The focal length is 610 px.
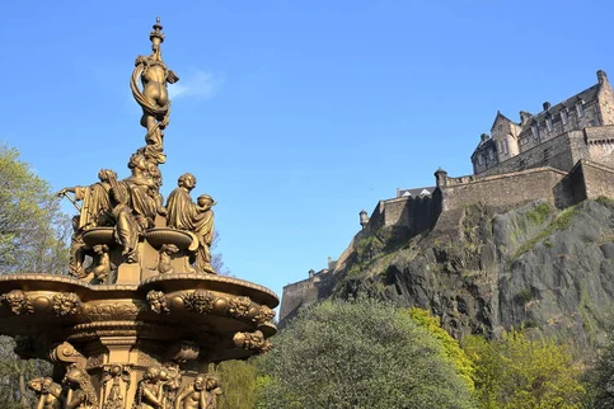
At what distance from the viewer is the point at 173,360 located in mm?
7201

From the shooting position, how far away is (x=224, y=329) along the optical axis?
23.7ft

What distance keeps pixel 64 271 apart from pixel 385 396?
11915 millimetres

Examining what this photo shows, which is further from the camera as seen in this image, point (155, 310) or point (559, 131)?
point (559, 131)

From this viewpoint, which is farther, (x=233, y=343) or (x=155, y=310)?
(x=233, y=343)

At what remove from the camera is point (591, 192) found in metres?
59.5

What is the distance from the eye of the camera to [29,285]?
257 inches

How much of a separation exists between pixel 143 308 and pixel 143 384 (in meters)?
0.83

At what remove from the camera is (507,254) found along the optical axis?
187 feet

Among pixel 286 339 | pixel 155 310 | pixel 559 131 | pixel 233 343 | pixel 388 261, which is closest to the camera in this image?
pixel 155 310

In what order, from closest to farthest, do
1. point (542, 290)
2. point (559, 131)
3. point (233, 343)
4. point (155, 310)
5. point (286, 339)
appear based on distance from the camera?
point (155, 310), point (233, 343), point (286, 339), point (542, 290), point (559, 131)

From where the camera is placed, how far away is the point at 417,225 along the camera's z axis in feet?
229

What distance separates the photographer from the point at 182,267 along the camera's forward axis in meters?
7.80

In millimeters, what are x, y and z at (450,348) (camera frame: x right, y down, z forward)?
(9172, 9216, 38440)

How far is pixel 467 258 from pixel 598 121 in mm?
30593

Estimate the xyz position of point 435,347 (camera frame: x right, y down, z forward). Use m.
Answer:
(5.38, 5.99, 25.25)

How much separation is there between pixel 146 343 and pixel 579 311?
159ft

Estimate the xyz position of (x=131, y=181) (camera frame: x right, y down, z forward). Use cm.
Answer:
(-226, -30, 802)

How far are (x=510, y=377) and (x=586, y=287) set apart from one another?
19.2 meters

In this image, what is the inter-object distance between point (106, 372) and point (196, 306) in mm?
1379

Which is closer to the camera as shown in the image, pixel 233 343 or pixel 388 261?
pixel 233 343

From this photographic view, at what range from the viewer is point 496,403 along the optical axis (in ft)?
114

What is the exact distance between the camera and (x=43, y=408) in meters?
6.73
